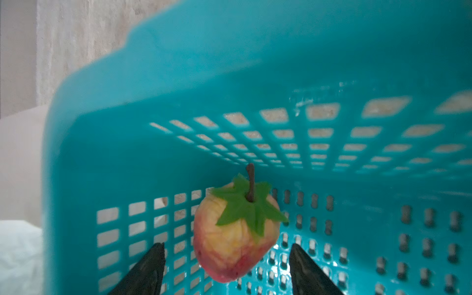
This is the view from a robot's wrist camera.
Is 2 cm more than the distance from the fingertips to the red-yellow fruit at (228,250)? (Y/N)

Y.

